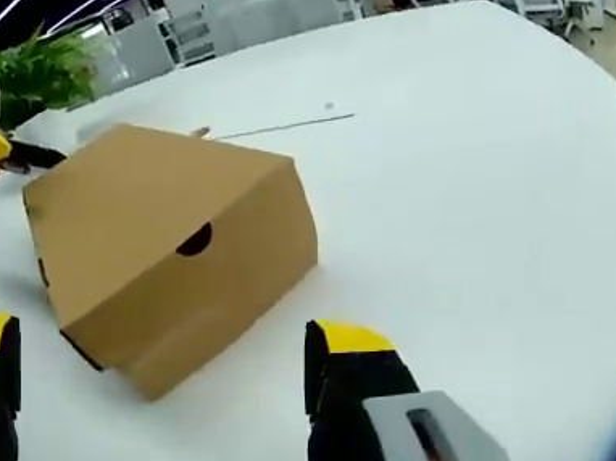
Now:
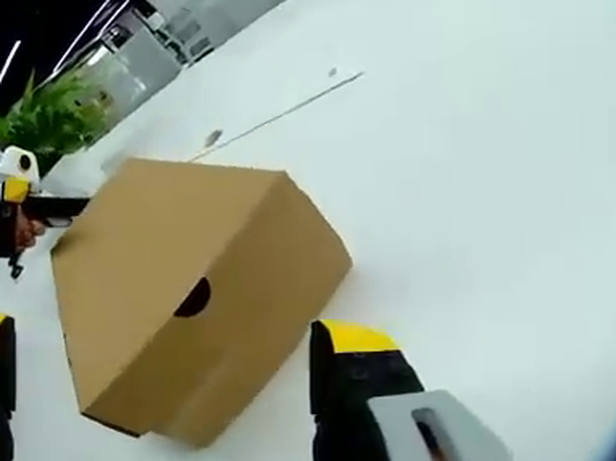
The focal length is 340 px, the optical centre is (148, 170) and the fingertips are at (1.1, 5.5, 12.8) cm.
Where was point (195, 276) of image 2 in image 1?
[198, 222]
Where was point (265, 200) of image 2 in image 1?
[270, 175]
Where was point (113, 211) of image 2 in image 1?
[101, 164]
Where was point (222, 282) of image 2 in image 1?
[220, 234]
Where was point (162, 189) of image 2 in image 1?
[159, 153]
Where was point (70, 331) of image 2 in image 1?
[46, 256]
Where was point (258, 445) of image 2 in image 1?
[210, 408]
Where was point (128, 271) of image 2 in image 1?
[119, 213]
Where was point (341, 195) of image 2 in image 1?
[317, 206]
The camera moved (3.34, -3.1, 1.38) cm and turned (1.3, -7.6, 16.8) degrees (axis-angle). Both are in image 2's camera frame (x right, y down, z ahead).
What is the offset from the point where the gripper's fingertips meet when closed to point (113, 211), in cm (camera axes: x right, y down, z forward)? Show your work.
In image 1: (101, 164)
Lens distortion: small
With the camera's turn undone = (101, 164) rotated by (-1.3, 7.6, -16.8) degrees = (147, 179)
Parallax in x = 147 - 113 = 34 px
Pixels from centre = 147 - 148 = -1 px
Depth = (focal length * move right - pixels from centre * move ahead) / parallax = (340 * 3.34 - (-1) * 1.38) / 34 = (1135.6 - (-1.38)) / 34 = 1136.98 / 34 = 33.4 cm
Right of the camera = (x - centre x) * depth / focal length = (113 - 148) * 33.4 / 340 = -3.4 cm
Down from the camera = (y - centre y) * depth / focal length = (211 - 170) * 33.4 / 340 = 4.0 cm
Offset = (right, down, depth) - fingertips = (-3.4, 4.0, 33.4) - (1.1, 5.5, 12.8) = (-4.5, -1.5, 20.6) cm
Would the fingertips close on that exact spot? no
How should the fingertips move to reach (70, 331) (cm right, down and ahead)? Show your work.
In image 1: (46, 256)
Lens distortion: too large to triangulate
Estimated depth ≈ 21.3 cm
Right of the camera ≈ -5.4 cm
Down from the camera ≈ 11.2 cm
Offset = (right, down, depth) - fingertips = (-5.4, 11.2, 21.3) - (1.1, 5.5, 12.8) = (-6.5, 5.7, 8.5) cm
Would the fingertips close on that exact spot? no
